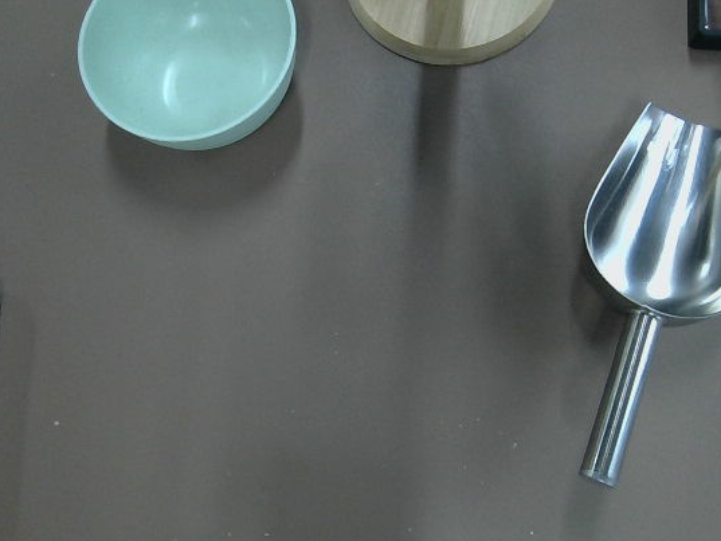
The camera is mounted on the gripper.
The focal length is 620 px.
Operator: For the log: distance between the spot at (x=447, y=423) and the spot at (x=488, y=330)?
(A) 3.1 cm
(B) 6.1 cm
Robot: B
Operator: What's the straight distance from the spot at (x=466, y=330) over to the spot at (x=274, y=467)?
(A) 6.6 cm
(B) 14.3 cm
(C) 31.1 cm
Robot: B
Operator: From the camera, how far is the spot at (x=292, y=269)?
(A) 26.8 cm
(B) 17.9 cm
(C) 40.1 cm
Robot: C
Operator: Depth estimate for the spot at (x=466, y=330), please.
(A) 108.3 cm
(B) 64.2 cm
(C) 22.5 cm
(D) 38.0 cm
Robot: D
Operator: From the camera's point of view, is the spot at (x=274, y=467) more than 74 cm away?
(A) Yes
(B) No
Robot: B
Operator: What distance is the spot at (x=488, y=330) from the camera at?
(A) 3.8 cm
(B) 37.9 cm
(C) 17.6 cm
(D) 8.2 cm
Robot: B
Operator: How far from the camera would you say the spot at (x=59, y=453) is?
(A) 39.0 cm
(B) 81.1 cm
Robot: A
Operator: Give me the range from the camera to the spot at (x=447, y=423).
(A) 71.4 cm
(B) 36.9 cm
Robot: B
